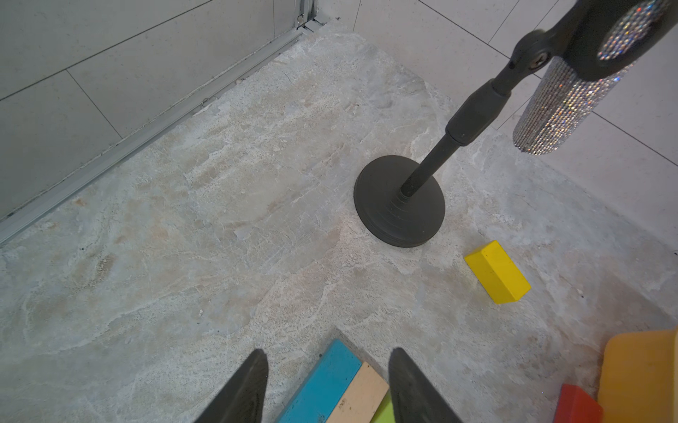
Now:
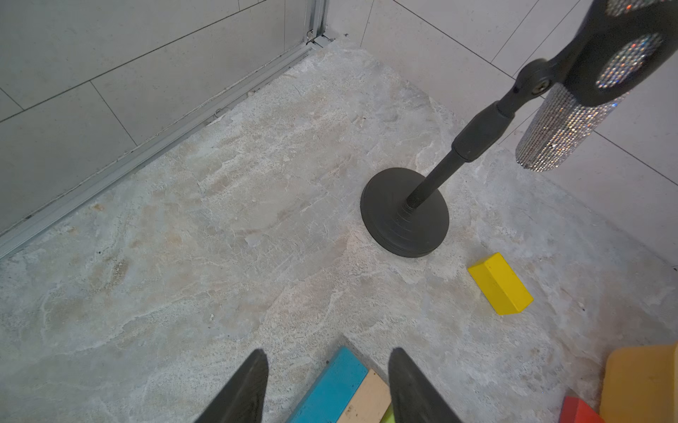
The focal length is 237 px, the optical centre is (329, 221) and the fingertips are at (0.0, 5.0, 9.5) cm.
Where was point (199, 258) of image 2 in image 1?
[187, 252]
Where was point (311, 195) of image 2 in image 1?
[303, 186]
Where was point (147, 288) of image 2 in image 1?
[133, 284]
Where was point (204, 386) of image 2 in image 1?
[194, 382]
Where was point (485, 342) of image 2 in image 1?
[482, 331]
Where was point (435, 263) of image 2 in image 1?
[430, 253]
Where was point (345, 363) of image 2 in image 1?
[338, 356]
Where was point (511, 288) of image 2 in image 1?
[509, 277]
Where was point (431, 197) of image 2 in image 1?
[426, 184]
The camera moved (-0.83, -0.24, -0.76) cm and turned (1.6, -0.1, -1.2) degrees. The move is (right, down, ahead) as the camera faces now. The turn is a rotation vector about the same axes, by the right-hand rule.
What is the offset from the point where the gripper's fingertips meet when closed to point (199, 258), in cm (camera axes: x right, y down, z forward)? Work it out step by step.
In image 1: (187, 252)
Lens distortion: small
Corrected for the turn = (187, 252) rotated by (-1.6, 0.1, 1.2) degrees = (186, 256)
Shift in x = 186 − 199 = -13 px
Pixels from centre = 186 − 329 = -143 px
Depth = (focal length × move right − pixels from centre × move ahead) ÷ shift = (237 × (-0.83) − (-143) × (-0.76)) ÷ (-13) = (-196.71 − 108.68) ÷ (-13) = -305.39 ÷ (-13) = 23.5 cm
Right of the camera ≈ -12.9 cm
Down from the camera ≈ 3.4 cm
Offset = (right, down, depth) − fingertips = (-12.9, 3.4, 23.5) − (0.0, 5.0, 9.5) = (-12.9, -1.6, 14.0) cm
Is that point where the fingertips would close? no
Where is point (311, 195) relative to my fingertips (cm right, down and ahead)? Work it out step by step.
In image 1: (303, 186)
Lens distortion: small
Corrected for the turn = (303, 186) rotated by (-1.6, 0.1, 1.2) degrees = (304, 192)
Shift in x = 304 − 311 = -7 px, too small to triangulate
Depth ≈ 28.1 cm
Right of the camera ≈ -2.2 cm
Down from the camera ≈ -2.8 cm
Offset = (right, down, depth) − fingertips = (-2.2, -2.8, 28.1) − (0.0, 5.0, 9.5) = (-2.2, -7.8, 18.6) cm
Is that point where the fingertips would close? no
